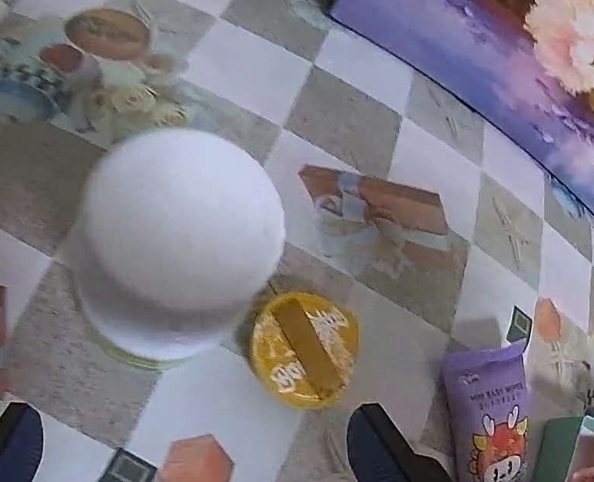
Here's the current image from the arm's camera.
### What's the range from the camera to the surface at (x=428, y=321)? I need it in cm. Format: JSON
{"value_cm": 24.8}

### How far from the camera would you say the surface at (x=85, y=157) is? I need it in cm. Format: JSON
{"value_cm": 20.9}

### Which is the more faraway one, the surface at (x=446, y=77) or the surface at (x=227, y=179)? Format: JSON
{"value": "surface at (x=446, y=77)"}

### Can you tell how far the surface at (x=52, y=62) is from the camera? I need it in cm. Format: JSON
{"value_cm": 22.2}

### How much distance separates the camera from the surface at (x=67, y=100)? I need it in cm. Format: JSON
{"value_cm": 21.7}

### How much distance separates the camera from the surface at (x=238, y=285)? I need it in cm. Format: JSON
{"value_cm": 10.7}

